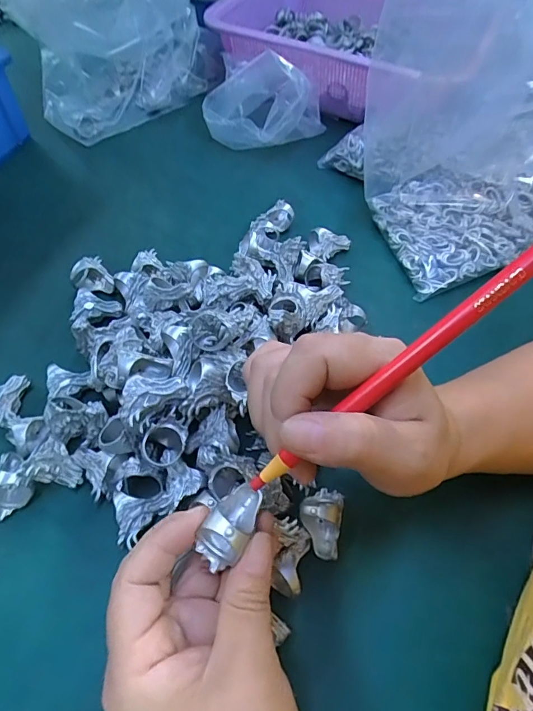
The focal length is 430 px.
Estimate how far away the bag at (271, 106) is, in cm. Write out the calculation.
Edge pixels: (203, 117), (315, 90)
Actual size ≈ 12.4 cm
Apparent size = √((315 - 203)² + (117 - 90)²) = 115 px
Distance from the camera = focal length · actual size / apparent size = 430 · 12.4 / 115 = 46.4 cm
